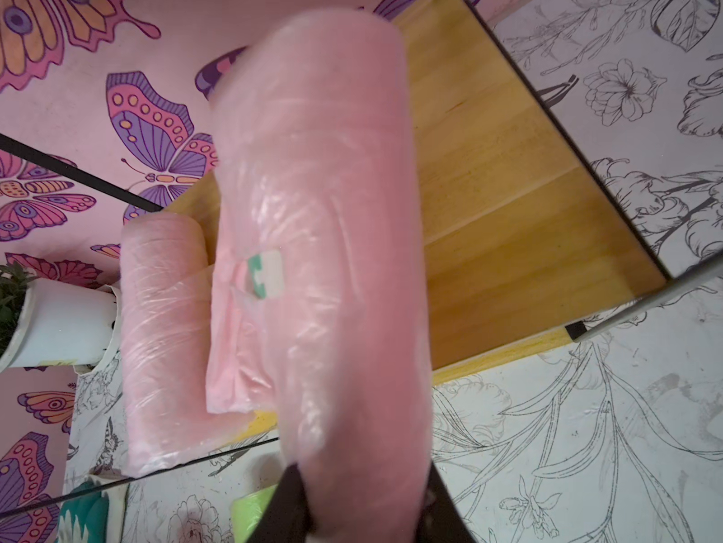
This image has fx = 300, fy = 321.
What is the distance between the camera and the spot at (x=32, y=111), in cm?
Maybe 36.0cm.

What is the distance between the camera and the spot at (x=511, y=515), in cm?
Maybe 25.0cm.

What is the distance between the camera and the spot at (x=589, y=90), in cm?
Maybe 29.8cm.

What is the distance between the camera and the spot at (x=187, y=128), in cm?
Maybe 42.4cm.

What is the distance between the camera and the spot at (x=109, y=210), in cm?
Maybe 51.6cm.

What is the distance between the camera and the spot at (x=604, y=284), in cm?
Maybe 11.2cm.

